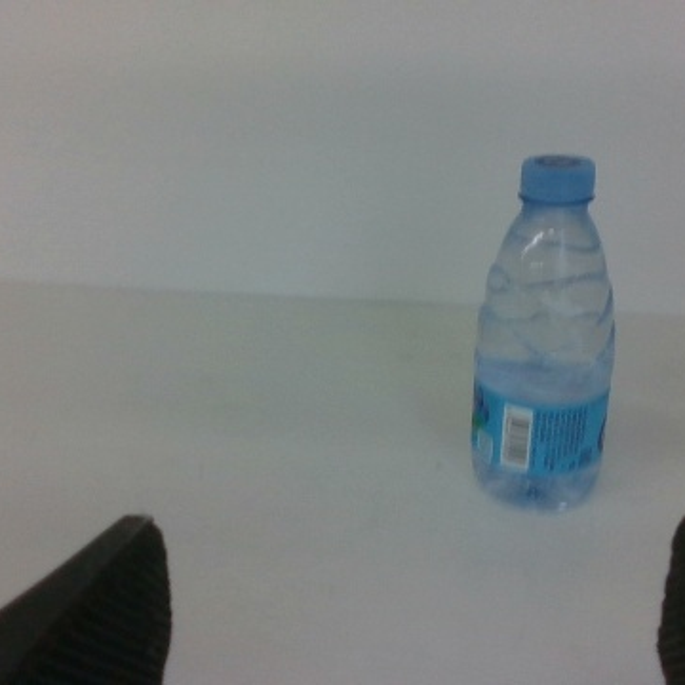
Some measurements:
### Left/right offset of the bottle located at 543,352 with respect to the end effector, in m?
0.068 meters right

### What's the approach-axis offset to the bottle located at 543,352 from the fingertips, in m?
0.260 meters

